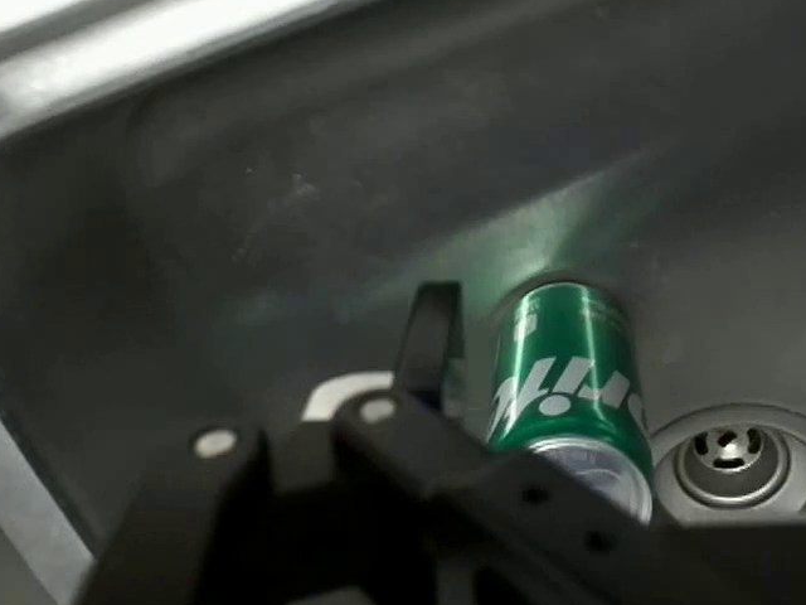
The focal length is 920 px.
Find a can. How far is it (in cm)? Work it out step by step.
Location: (564, 405)
Edge pixels: (493, 402), (642, 402)
Span in the image = 642 - 493 = 149 px
Physical span: about 5.2 cm
Depth = focal length * physical span / span in the image = 920 * 5.2 / 149 = 32.1 cm
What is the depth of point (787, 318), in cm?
38.3
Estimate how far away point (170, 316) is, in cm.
35.0
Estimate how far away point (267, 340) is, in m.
0.391
